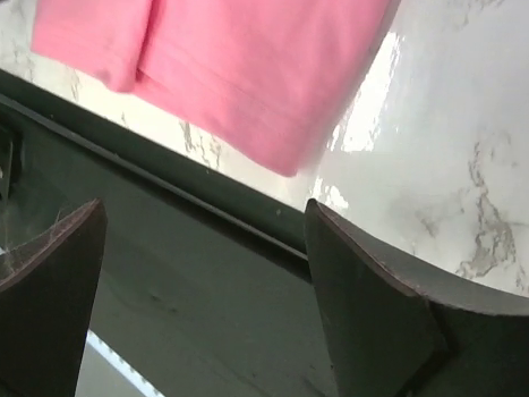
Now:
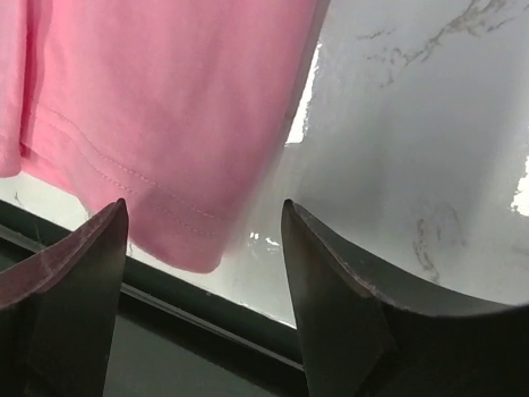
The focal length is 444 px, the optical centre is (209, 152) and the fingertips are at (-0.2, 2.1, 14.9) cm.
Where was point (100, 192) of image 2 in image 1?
[202, 105]
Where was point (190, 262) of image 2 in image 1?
[274, 163]
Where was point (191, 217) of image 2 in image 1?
[280, 125]
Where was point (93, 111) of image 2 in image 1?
[206, 38]
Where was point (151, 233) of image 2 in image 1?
[244, 136]
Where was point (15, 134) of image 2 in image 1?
[135, 57]
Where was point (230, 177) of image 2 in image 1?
[317, 94]
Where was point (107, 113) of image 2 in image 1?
[217, 39]
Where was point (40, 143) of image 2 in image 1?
[154, 67]
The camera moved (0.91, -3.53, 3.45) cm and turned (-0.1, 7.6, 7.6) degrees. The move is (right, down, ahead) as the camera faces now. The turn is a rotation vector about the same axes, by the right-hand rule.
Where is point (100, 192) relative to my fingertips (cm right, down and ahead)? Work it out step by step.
Same point in image 1: (202, 105)
Lens distortion: small
Corrected for the turn = (202, 105) rotated by (0.1, -7.6, -7.6) degrees = (136, 109)
Disparity in y = 109 − 192 = -83 px
Pixels from centre = 109 − 152 = -43 px
Depth = (focal length × move down − pixels from centre × move ahead) ÷ disparity = (444 × (-3.53) − (-43) × 3.45) ÷ (-83) = (-1567.32 − (-148.35)) ÷ (-83) = -1418.97 ÷ (-83) = 17.1 cm
Right of the camera = (x − centre x) × depth ÷ focal length = (100 − 209) × 17.1 ÷ 444 = -4.2 cm
Down from the camera = (y − centre y) × depth ÷ focal length = (192 − 152) × 17.1 ÷ 444 = 1.5 cm
Offset = (right, down, depth) − fingertips = (-4.2, 1.5, 17.1) − (-0.2, 2.1, 14.9) = (-4.0, -0.6, 2.2) cm
Between the fingers? no
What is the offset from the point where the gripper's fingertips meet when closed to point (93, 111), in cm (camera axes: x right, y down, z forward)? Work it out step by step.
Same point in image 1: (206, 38)
Lens distortion: small
Corrected for the turn = (206, 38) rotated by (0.1, -7.6, -7.6) degrees = (131, 41)
Disparity in y = 41 − 111 = -70 px
Pixels from centre = 41 − 152 = -111 px
Depth = (focal length × move down − pixels from centre × move ahead) ÷ disparity = (444 × (-3.53) − (-111) × 3.45) ÷ (-70) = (-1567.32 − (-382.95)) ÷ (-70) = -1184.37 ÷ (-70) = 16.9 cm
Right of the camera = (x − centre x) × depth ÷ focal length = (93 − 209) × 16.9 ÷ 444 = -4.4 cm
Down from the camera = (y − centre y) × depth ÷ focal length = (111 − 152) × 16.9 ÷ 444 = -1.6 cm
Offset = (right, down, depth) − fingertips = (-4.4, -1.6, 16.9) − (-0.2, 2.1, 14.9) = (-4.2, -3.7, 2.0) cm
Between the fingers? no
